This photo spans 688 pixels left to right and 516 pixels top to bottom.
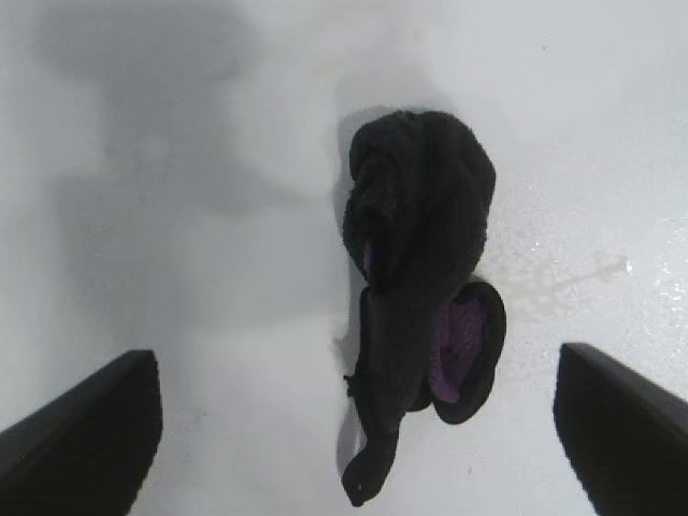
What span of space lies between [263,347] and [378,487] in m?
0.076

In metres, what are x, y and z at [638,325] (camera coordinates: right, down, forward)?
(0.111, 0.030, 0.212)

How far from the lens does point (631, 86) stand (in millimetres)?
202

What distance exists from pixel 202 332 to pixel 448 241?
0.124 metres

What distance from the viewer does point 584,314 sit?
0.216 metres

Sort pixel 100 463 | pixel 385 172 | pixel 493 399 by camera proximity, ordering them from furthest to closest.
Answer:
pixel 493 399
pixel 385 172
pixel 100 463

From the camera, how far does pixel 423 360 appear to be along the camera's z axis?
199 millimetres

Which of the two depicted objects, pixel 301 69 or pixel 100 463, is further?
pixel 301 69

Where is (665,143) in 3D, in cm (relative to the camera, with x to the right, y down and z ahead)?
(11.6, -3.7, 20.3)

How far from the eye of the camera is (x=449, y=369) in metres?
0.210

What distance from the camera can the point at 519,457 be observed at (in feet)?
0.742

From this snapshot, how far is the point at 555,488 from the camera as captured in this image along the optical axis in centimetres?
22.5

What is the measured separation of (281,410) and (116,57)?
16.9cm

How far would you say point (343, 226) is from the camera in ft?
0.727

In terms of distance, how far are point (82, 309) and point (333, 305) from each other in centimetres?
12.1

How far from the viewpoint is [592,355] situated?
11.1cm

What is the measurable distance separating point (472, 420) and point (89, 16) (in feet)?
0.770

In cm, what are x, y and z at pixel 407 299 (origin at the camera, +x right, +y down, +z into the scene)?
(2.1, 1.9, 19.3)

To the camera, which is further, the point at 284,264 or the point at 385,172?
the point at 284,264

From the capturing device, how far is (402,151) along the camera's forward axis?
0.630ft

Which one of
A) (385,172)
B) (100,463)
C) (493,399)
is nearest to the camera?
(100,463)

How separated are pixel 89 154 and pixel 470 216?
17.0 cm
